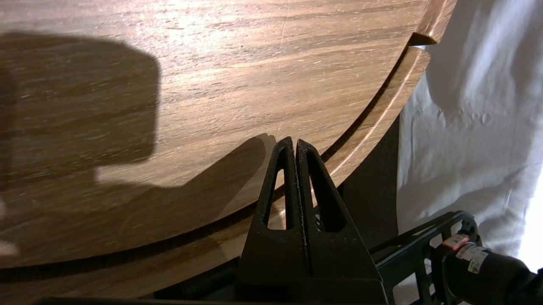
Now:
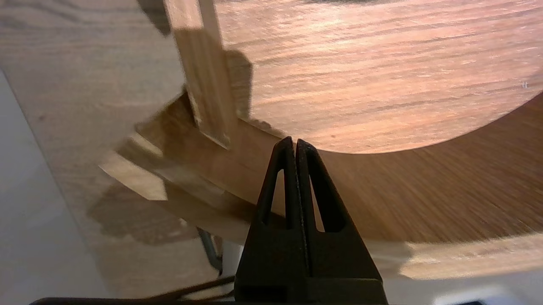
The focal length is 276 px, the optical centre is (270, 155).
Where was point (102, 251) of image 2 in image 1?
out of view
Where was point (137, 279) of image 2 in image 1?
out of view
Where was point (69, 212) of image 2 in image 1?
out of view
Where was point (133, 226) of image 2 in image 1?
out of view
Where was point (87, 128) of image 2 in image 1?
out of view
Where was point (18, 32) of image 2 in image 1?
out of view
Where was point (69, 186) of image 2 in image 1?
out of view
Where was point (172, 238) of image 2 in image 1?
out of view
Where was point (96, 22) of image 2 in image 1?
out of view
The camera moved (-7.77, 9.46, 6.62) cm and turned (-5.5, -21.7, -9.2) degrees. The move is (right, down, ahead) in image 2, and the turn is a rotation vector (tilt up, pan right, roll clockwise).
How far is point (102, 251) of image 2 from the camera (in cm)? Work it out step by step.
In image 1: out of view, so can't triangulate
Depth by eye ≈ 89.2 cm
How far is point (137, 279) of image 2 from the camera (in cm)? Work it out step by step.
In image 1: out of view, so can't triangulate
Depth by eye ≈ 94.3 cm
